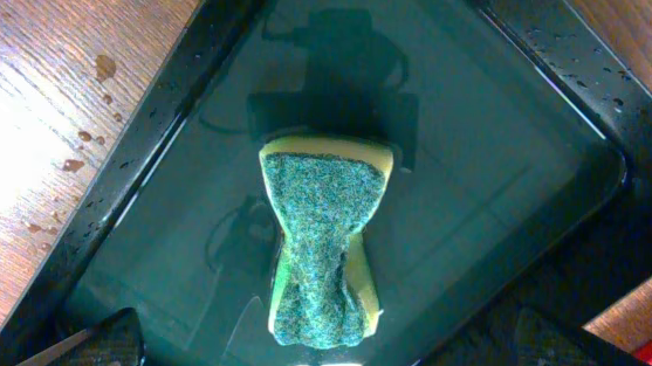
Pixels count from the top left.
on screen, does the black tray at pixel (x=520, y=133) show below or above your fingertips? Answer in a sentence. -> In the photo, the black tray at pixel (x=520, y=133) is above the fingertips.
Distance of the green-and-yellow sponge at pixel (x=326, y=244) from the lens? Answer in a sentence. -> The distance between the camera and the green-and-yellow sponge at pixel (x=326, y=244) comes out to 159 mm.
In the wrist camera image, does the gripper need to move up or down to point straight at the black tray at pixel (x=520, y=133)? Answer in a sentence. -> For pointing at the black tray at pixel (x=520, y=133), the required shift in the wrist image is up.
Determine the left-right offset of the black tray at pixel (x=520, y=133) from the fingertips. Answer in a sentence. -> The sideways correction needed to align the end effector with the black tray at pixel (x=520, y=133) is 84 mm to the right.
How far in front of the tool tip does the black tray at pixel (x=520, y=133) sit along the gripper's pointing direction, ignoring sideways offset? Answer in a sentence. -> Only counting the approach direction, the black tray at pixel (x=520, y=133) is forward of the fingertip plane by 93 mm.
